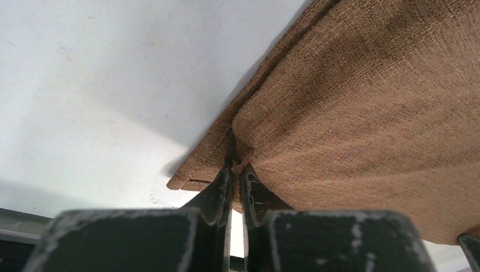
how far from the cloth @ (350, 119) are the gripper tips right now
Report lengths in cm.

7.0

